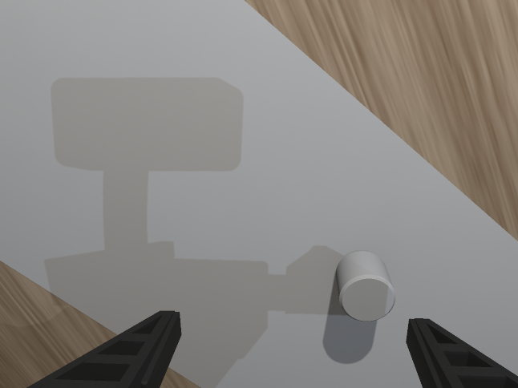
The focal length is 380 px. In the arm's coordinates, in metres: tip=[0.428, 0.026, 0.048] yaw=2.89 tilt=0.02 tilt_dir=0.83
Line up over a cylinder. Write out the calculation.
Cylinder: at (364, 286)
Where the gripper would land: (298, 195)
Gap right in the picture ~ 0.036 m
Gap up in the picture ~ -0.039 m
Picture right, in the arm's axes = (cos(yaw), sin(yaw)) = (cos(2.89), sin(2.89)) = (-0.969, 0.249)
Picture up, in the arm's axes = (-sin(yaw), cos(yaw)) = (-0.249, -0.969)
Move = gap right * picture right + gap up * picture up = 0.036 * (-0.969, 0.249) + (-0.039) * (-0.249, -0.969) = (-0.025, 0.047) m
Goal = tip + move = (0.428, 0.026) + (-0.025, 0.047) = (0.403, 0.073) m
Distance to move = sqrt((-0.025)**2 + 0.047**2) = 0.053 m
Lined up before the move (within 0.02 m)? 0.053 >= 0.02, so no
